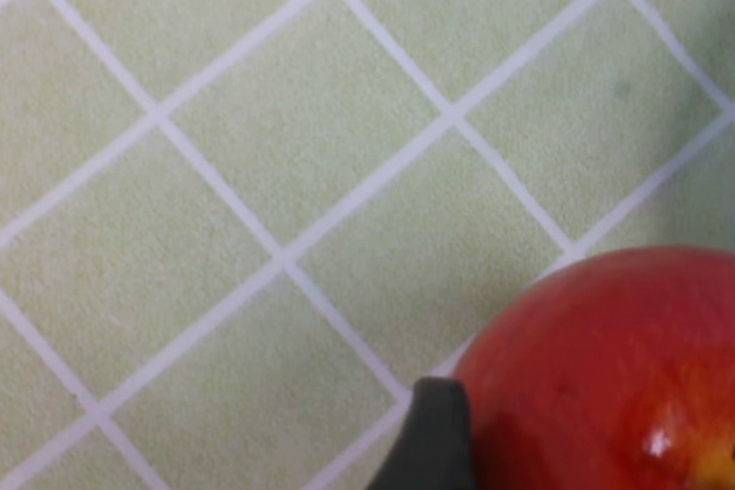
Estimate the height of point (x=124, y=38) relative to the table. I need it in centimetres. 0.0 centimeters.
